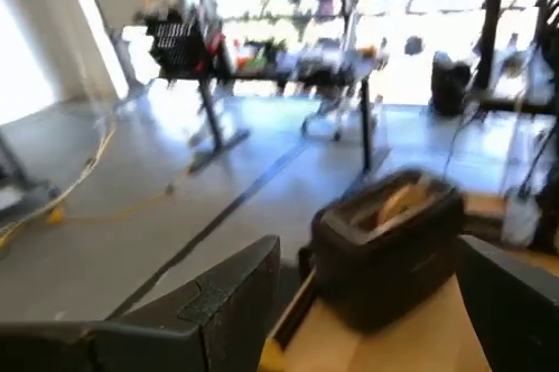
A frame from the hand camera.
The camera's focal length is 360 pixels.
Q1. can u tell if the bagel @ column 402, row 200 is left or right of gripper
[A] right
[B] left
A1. A

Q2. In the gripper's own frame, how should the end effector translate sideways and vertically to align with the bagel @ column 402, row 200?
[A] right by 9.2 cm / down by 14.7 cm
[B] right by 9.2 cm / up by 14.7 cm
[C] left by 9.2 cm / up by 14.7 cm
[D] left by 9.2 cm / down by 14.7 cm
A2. A

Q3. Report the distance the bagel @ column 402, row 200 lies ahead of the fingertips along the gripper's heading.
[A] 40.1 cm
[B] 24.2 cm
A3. A

